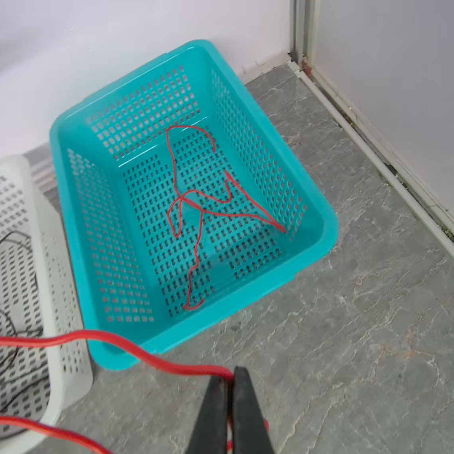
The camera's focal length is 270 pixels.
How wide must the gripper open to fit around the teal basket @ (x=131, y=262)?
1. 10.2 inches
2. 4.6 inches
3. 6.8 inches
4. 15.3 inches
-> 1. 10.2 inches
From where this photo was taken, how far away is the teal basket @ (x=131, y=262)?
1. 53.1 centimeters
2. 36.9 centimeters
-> 2. 36.9 centimeters
